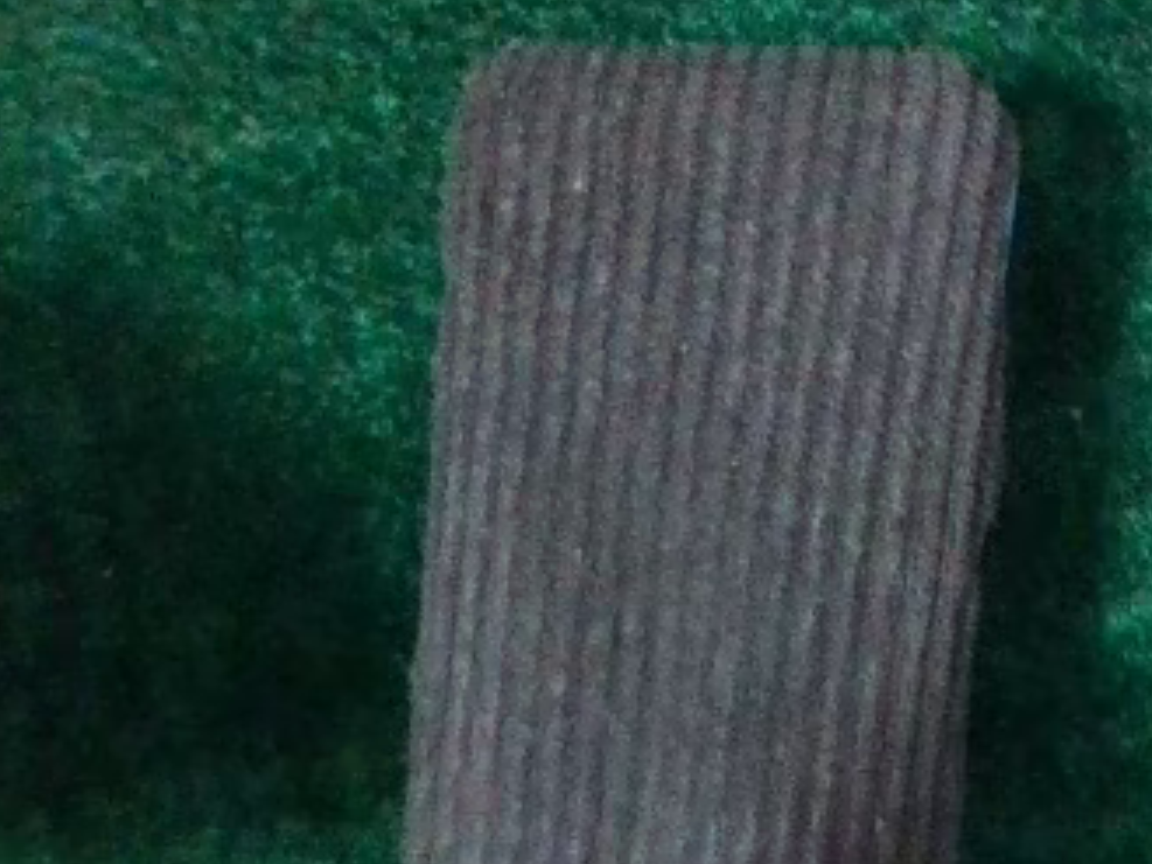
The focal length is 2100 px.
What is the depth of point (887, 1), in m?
0.217
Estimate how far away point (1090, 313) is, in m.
0.220
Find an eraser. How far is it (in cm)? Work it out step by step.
Location: (719, 348)
Opposite edges: (423, 640), (964, 678)
Size in the image = √((964 - 423)² + (678 - 640)²) = 542 px
Actual size ≈ 5.2 cm
Depth = focal length · actual size / size in the image = 2100 · 5.2 / 542 = 20.1 cm
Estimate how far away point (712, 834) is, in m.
0.200
